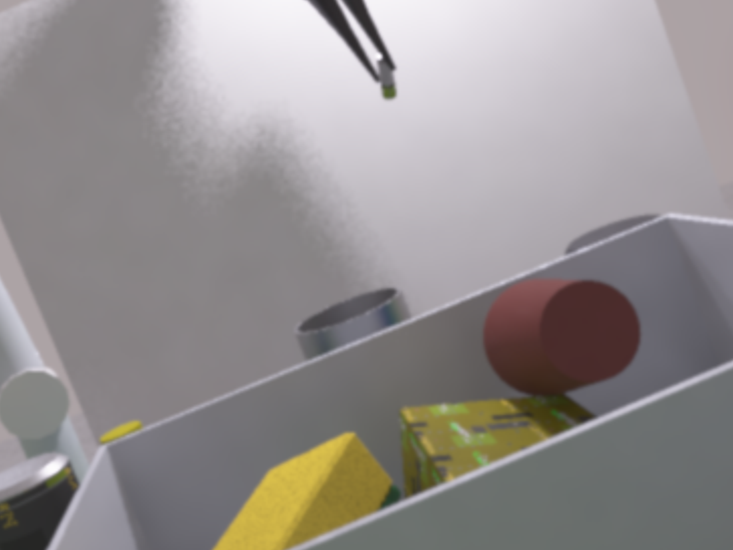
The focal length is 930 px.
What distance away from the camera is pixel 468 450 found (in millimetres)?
440

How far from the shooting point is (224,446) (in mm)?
568

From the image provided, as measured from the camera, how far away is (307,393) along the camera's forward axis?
0.571m

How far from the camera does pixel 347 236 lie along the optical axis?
1086mm

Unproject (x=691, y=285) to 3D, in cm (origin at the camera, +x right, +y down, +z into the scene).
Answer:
(20.5, 0.6, 59.4)

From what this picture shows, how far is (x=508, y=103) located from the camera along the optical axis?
1041mm

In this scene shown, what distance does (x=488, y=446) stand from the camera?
17.50 inches

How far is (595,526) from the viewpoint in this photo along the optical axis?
0.328 m

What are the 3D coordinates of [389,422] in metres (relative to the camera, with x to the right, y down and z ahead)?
(0.014, 0.090, 0.580)

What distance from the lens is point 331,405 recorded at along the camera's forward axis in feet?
1.882

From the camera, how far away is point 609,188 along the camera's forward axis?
1.050 m
